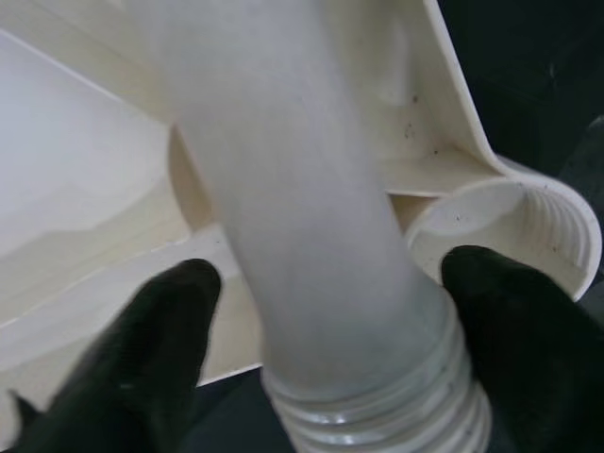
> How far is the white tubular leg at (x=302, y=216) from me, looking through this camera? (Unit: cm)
7.4 cm
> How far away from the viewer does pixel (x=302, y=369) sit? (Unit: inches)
3.0 in
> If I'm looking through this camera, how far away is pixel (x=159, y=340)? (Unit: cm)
6.9 cm
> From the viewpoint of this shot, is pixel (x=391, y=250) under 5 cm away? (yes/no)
no
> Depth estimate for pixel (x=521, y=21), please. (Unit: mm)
126 mm
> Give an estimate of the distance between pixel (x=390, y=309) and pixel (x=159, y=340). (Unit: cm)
4.3 cm
